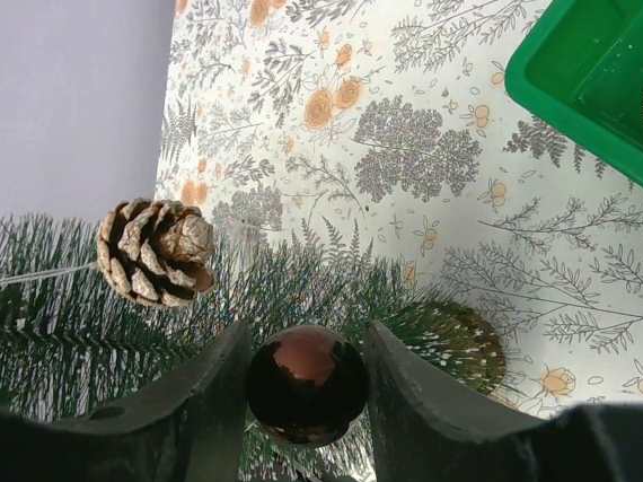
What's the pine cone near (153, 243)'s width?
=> Maybe 3.6 centimetres.
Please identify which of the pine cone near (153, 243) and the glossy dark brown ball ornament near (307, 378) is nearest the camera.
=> That would be the glossy dark brown ball ornament.
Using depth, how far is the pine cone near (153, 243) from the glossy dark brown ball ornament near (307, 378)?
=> Just about 6.6 centimetres.
